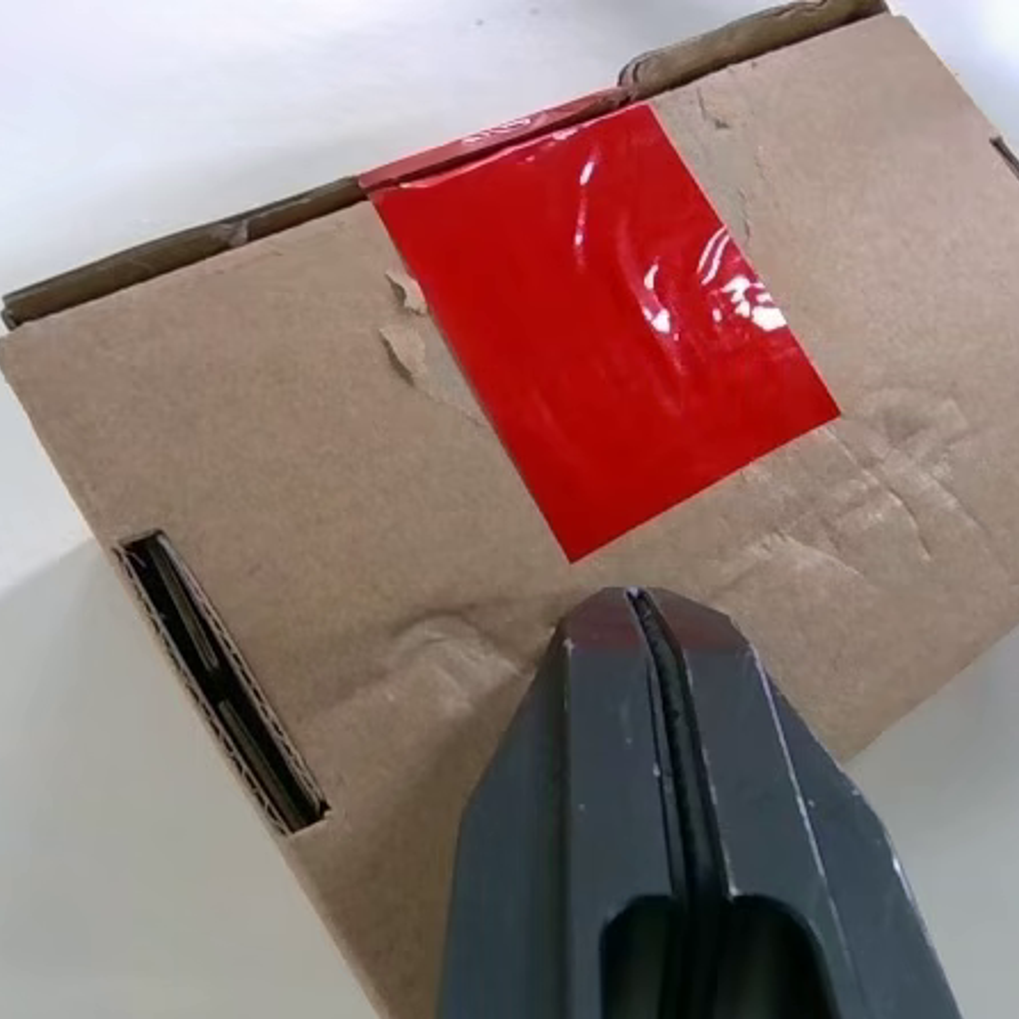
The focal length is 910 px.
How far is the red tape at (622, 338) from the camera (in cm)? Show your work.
Physical span ≈ 4.7 cm
Edge pixels: (516, 147), (705, 487)
Span in pixels = √((705 - 516)² + (487 - 147)²) = 389 px
Depth = focal length · physical span / span in pixels = 910 · 4.7 / 389 = 11.0 cm
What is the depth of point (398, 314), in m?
0.101
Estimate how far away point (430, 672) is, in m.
0.091
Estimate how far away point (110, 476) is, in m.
0.089
